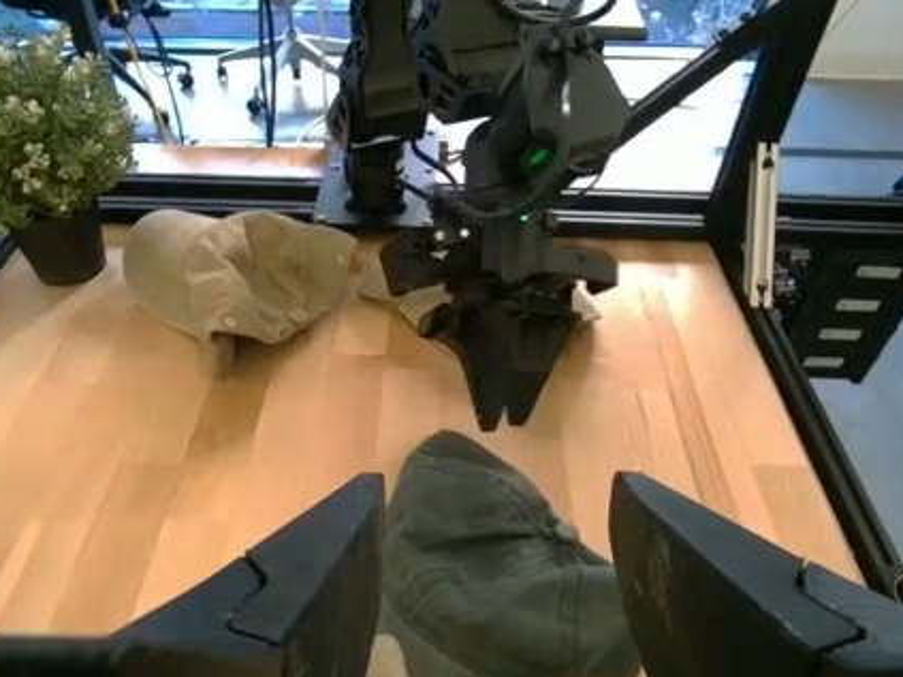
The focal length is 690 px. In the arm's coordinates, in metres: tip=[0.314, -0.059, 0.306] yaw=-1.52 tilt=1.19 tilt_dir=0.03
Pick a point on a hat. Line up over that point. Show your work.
Hat: at (504, 613)
Going straight down, the gripper lands: below the picture
Gap right in the picture: about 0.052 m
Gap up in the picture: about 0.141 m
Picture right, in the arm's axes = (cos(yaw), sin(yaw)) = (cos(-1.52), sin(-1.52)) = (0.051, -0.999)
Picture up, in the arm's axes = (-sin(yaw), cos(yaw)) = (0.999, 0.051)
Move = gap right * picture right + gap up * picture up = 0.052 * (0.051, -0.999) + 0.141 * (0.999, 0.051) = (0.144, -0.045) m
Goal = tip + move = (0.314, -0.059) + (0.144, -0.045) = (0.458, -0.104) m
Distance to move = sqrt(0.144^2 + (-0.045)^2) = 0.151 m
Lined up before the move (within 0.02 m)? 0.151 >= 0.02, so no
